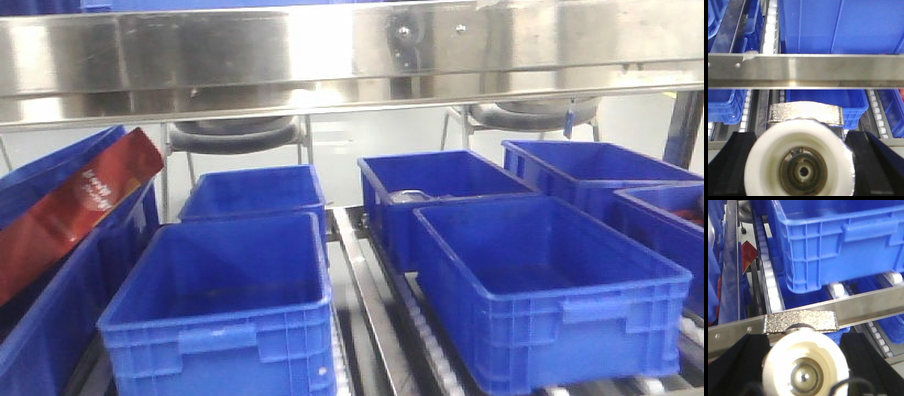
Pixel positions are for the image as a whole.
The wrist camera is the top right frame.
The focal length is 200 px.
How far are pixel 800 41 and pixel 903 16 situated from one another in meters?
0.20

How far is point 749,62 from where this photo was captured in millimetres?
383

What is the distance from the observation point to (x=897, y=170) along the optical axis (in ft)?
0.26

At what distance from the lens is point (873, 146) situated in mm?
98

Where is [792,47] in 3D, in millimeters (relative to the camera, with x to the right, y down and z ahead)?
(-28, -103, 405)

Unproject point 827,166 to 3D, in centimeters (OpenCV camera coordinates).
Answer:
(1.0, 3.2, 9.5)

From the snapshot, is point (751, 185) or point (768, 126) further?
point (768, 126)

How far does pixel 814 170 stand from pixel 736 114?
821 mm

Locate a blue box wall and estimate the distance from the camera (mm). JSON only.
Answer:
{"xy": [853, 20], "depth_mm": 354}

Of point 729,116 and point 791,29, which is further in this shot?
point 729,116

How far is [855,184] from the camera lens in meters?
0.09

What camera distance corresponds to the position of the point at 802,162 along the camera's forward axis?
9.8 cm

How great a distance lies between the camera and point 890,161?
3.31 inches

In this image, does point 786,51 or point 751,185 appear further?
point 786,51

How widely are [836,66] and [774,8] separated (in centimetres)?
26.4

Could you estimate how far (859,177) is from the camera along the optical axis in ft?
0.29

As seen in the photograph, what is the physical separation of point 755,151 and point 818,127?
0.03m

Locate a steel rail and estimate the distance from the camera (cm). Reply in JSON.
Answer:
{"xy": [813, 70], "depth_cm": 41.0}

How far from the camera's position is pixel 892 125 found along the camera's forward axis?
898mm
